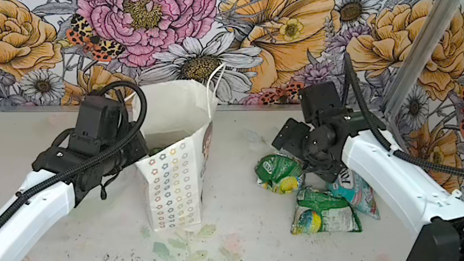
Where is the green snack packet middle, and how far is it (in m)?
(337, 215), 0.955 m
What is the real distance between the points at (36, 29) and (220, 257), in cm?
71.8
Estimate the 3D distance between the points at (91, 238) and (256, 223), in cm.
38.5
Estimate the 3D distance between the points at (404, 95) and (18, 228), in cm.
112.7
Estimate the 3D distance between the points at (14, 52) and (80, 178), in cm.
68.7
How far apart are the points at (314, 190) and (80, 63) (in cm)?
68.3
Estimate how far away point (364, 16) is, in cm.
105.5
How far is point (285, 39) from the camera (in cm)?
110.2
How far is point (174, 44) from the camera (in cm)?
110.8
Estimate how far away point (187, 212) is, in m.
0.949
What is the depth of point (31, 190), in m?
0.534
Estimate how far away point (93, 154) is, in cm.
63.3
